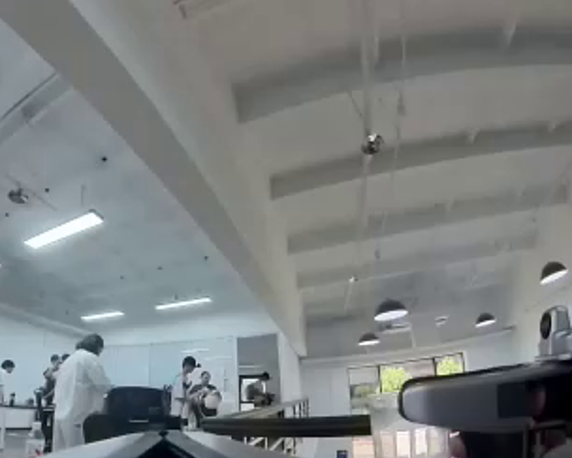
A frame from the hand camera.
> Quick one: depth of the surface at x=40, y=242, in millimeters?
2434 millimeters.
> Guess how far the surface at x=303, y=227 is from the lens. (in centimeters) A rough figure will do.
505 centimeters.
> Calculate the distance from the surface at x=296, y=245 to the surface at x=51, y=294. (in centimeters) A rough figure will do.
553 centimeters.
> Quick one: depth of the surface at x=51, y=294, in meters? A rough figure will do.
4.84 meters.
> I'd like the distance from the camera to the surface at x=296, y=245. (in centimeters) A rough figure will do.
518 centimeters.
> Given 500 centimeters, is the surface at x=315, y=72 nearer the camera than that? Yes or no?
Yes.
